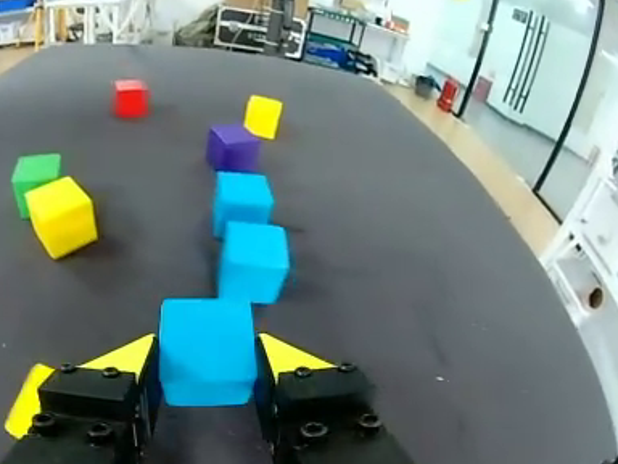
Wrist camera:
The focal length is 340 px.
Operator: The blue cube near 208,348 closer than the spot at pixel 304,190? True or false?
Robot: True
Operator: So how far is the blue cube near 208,348 from the spot at pixel 195,421 in centimeters?
Robot: Approx. 5.0 centimeters
Operator: For this image, determine the depth of the spot at pixel 276,186. [centimeters]
Robot: Approx. 26.3 centimeters
Operator: How much further from the lens than the spot at pixel 10,165 is the spot at pixel 300,121 in centimeters?
Robot: Approx. 18.8 centimeters
Operator: Judging from the image, how far is the spot at pixel 10,165 from the spot at pixel 419,63 in centimeters?
Robot: Approx. 541.8 centimeters
